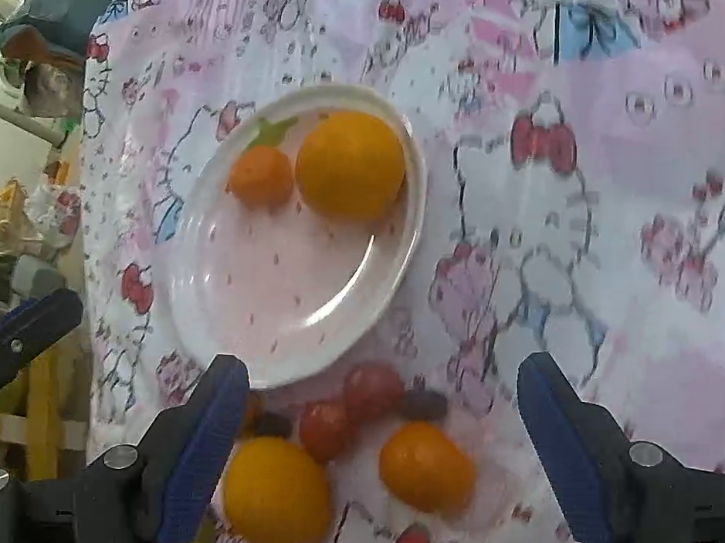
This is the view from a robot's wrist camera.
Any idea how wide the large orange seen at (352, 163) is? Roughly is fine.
57mm

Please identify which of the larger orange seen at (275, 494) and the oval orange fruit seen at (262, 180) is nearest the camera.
The larger orange

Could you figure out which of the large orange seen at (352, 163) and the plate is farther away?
The plate

